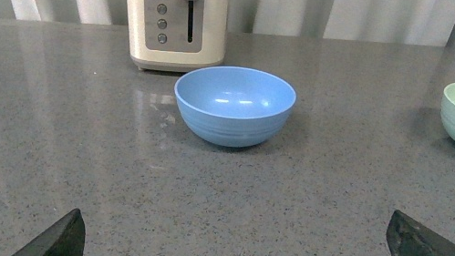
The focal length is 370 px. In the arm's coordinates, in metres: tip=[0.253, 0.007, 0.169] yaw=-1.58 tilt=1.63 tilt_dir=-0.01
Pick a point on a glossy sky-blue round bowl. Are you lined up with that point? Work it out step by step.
Glossy sky-blue round bowl: at (235, 105)
Going straight down, the gripper lands: below the picture
Error right in the picture ≈ 0.042 m
Error up in the picture ≈ 0.358 m
Picture right, in the arm's axes = (cos(yaw), sin(yaw)) = (cos(-1.58), sin(-1.58)) = (-0.009, -1.000)
Picture up, in the arm's axes = (-sin(yaw), cos(yaw)) = (1.000, -0.009)
Move = error right · picture right + error up · picture up = 0.042 · (-0.009, -1.000) + 0.358 · (1.000, -0.009) = (0.358, -0.045) m
New position = tip + move = (0.253, 0.007) + (0.358, -0.045) = (0.611, -0.038) m
Length of the move = √(0.358² + (-0.045)²) = 0.361 m
Lined up (within 0.02 m)? 0.361 ≥ 0.02, so no
